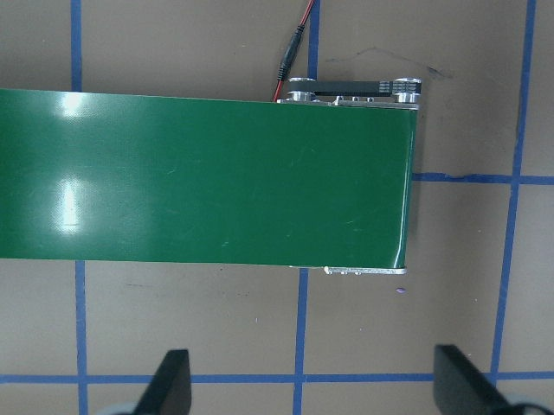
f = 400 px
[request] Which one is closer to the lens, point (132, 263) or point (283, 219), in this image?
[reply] Point (283, 219) is the nearer one.
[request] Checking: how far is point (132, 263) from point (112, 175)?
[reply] 118 millimeters
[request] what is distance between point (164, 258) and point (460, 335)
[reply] 351 millimeters or so.
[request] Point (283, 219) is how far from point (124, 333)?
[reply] Straight line: 230 millimeters.
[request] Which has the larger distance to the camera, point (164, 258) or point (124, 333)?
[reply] Point (124, 333) is the more distant one.
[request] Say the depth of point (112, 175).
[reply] Depth: 359 millimeters.
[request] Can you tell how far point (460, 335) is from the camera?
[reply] I'd say 473 millimeters.
